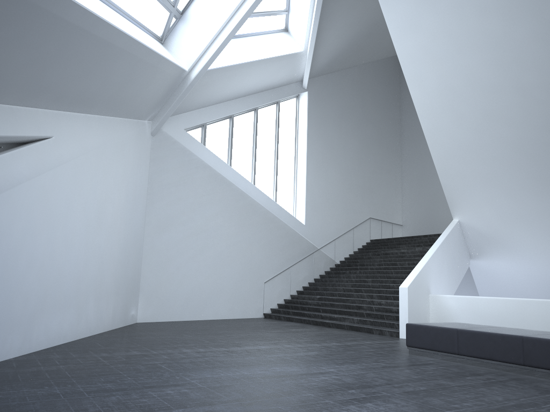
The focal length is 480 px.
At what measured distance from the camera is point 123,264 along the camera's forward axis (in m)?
12.2

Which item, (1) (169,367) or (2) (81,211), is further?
(2) (81,211)

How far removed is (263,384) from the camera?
5836 millimetres

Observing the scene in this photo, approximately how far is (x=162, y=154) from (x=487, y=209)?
10.5 meters

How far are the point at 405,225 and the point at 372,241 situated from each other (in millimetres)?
3509

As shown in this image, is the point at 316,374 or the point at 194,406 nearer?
the point at 194,406

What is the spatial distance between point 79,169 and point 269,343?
17.0 feet

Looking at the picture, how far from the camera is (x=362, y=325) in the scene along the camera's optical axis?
13.3 meters

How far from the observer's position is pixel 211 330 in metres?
12.2

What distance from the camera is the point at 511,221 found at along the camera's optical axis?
590 inches

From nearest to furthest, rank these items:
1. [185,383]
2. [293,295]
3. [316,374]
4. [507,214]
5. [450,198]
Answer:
[185,383], [316,374], [507,214], [450,198], [293,295]

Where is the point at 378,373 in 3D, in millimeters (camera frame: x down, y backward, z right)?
(2416, -6878, 1493)

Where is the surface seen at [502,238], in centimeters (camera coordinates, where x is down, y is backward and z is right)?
(111, -1597, 763)

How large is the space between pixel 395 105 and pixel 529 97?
16031 millimetres

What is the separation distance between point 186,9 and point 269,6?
3.99m

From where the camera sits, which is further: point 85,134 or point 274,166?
point 274,166

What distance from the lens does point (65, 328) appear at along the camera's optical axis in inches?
350

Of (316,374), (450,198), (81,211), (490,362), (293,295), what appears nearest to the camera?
(316,374)

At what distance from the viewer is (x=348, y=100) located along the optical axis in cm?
2317

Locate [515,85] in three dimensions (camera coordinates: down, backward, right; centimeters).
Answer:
(-283, -1112, 563)

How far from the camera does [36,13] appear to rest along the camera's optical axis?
599cm

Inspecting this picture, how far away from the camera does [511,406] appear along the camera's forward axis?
5143 mm

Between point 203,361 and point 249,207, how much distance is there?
1033 cm
